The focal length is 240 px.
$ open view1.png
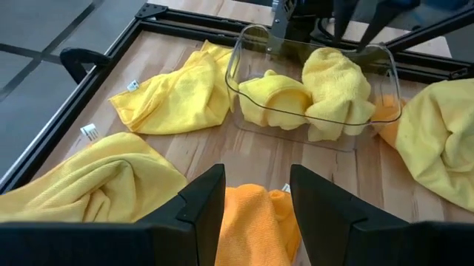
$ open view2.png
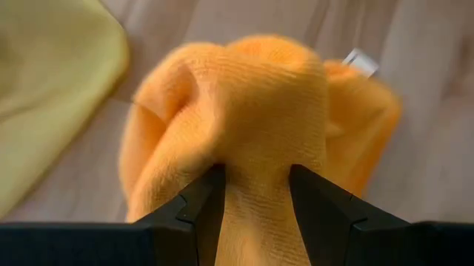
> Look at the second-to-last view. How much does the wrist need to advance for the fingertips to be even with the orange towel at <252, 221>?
approx. 0.131 m
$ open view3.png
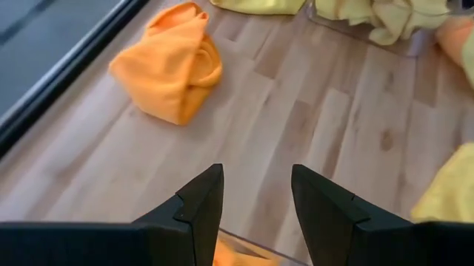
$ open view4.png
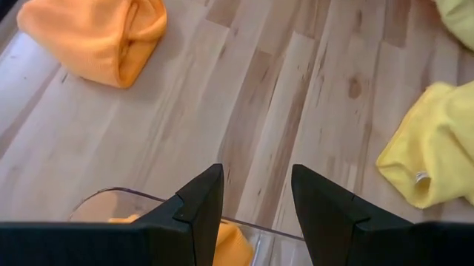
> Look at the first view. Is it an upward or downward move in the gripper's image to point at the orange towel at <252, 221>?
down
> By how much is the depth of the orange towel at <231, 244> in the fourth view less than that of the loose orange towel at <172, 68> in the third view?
0.097 m
